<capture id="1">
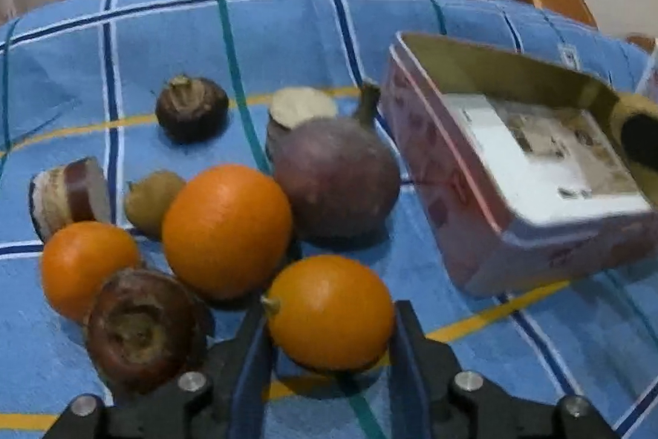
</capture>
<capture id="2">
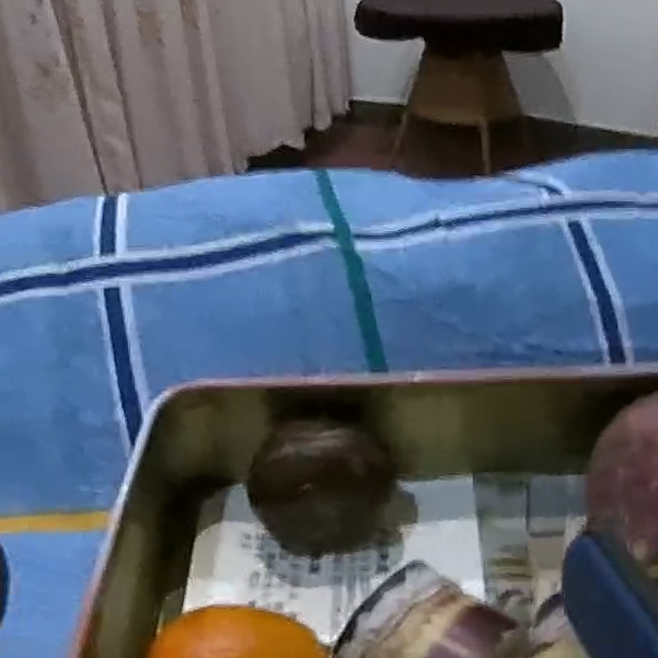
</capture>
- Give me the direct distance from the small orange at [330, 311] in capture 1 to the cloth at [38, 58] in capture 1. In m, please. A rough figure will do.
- I get 0.24 metres.
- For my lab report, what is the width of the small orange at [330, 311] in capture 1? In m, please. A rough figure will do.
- Maybe 0.04 metres.
